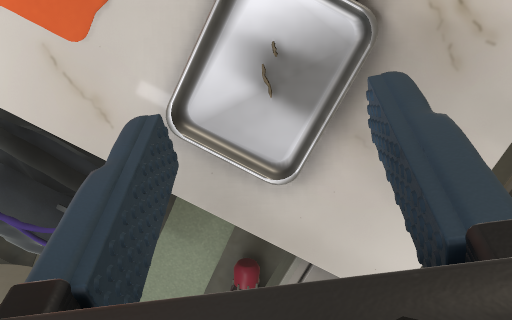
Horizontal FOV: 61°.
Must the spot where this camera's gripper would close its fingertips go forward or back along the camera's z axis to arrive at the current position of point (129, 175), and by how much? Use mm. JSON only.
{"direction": "back", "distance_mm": 25}

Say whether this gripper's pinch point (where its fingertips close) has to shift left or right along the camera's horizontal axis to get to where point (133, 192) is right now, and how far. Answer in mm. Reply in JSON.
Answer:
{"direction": "left", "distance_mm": 29}

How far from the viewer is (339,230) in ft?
0.748

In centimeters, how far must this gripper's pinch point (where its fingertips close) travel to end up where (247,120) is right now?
9.2

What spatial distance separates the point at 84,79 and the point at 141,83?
2.9 centimetres

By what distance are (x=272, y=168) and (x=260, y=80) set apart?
0.143ft

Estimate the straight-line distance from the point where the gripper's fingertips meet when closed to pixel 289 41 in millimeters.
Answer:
92

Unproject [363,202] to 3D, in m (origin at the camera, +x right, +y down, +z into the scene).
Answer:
(0.055, 0.022, 0.223)

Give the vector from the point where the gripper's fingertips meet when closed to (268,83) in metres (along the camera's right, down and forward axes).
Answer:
(0.003, -0.026, 0.083)

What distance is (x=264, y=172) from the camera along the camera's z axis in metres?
0.212

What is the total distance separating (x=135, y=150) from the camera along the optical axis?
104mm

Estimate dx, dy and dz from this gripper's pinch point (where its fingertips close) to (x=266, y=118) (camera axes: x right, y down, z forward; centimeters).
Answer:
(0.2, -1.0, 9.0)

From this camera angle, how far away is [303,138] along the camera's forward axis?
0.212 m

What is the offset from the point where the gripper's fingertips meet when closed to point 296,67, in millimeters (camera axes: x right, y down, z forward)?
(16, -33, 82)

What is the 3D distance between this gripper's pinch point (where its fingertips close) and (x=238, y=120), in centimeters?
9.3

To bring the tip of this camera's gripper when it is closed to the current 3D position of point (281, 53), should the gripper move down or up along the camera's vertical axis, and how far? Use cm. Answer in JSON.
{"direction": "up", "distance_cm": 3.9}

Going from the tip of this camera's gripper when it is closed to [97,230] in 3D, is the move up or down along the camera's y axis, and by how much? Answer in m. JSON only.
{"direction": "down", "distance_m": 0.023}

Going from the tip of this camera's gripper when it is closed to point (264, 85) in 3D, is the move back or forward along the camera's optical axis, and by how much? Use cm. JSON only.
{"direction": "forward", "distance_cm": 8.6}

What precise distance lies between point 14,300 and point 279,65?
0.158 metres

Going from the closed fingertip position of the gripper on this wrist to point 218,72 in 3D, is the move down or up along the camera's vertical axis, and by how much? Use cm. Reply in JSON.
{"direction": "up", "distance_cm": 3.1}
